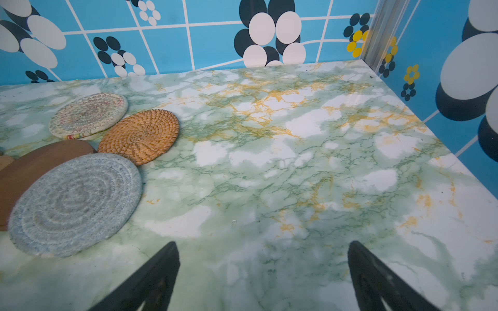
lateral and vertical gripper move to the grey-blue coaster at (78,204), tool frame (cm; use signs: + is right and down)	-18.3, 3.5
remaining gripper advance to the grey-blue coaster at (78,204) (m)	0.071
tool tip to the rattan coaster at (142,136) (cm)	23.4
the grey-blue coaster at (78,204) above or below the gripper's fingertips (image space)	above
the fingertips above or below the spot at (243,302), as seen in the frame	above
